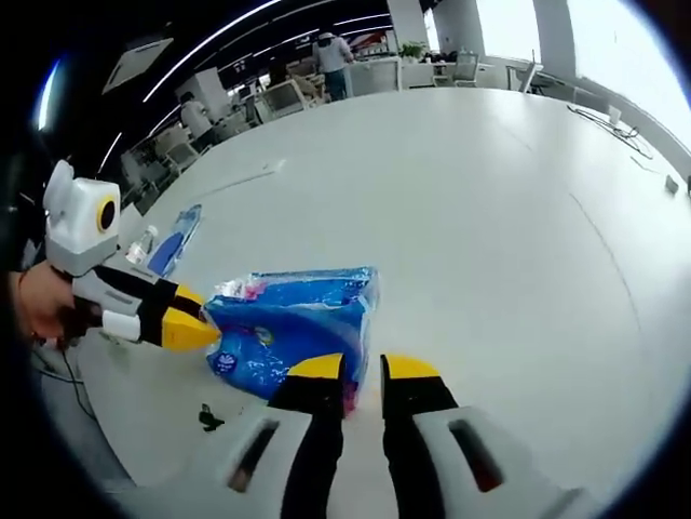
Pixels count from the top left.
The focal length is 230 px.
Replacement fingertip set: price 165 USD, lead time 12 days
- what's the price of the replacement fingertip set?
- 165 USD
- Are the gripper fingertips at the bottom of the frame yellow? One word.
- Yes
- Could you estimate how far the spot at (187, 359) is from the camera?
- Approximately 159 millimetres
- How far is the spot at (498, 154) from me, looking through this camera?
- Approximately 265 millimetres
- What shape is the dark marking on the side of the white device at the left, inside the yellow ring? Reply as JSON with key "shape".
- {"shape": "round"}
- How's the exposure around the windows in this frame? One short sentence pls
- The windows at the upper right are blown out to white.
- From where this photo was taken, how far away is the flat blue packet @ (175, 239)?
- Approximately 308 millimetres
